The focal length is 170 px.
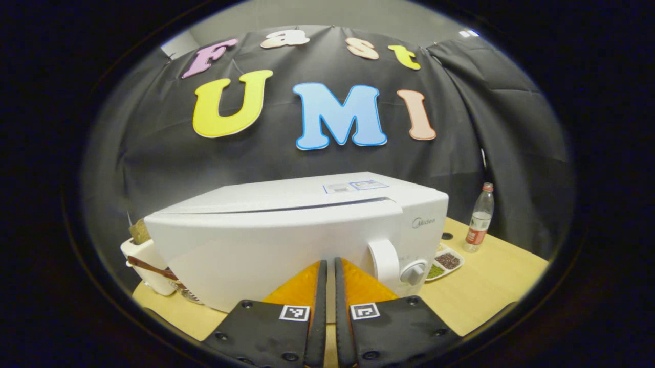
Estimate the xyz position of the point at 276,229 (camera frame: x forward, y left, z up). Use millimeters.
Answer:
(137, 45, -44)

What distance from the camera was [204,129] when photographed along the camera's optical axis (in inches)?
17.94

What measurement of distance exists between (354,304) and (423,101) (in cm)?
97.0

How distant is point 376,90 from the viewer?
1.971 ft

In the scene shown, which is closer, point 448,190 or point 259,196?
point 259,196

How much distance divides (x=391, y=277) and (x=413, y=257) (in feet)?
0.245

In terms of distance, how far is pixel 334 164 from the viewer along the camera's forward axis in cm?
58.9

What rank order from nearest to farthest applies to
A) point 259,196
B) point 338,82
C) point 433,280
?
point 259,196 < point 433,280 < point 338,82

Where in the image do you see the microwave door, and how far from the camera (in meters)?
(266,255), 0.141 meters

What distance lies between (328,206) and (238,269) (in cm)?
13.2

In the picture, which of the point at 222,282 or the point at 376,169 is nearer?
the point at 222,282

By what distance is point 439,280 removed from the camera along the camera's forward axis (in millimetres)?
266

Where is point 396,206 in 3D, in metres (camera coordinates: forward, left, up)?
(0.151, -0.069, -0.022)

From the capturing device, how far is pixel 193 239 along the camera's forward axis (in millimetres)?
129

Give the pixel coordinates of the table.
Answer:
(491, 276)

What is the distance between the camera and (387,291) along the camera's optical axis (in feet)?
0.274

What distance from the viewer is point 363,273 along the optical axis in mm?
114

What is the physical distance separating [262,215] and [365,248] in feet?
0.350

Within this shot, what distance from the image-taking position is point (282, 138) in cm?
54.8
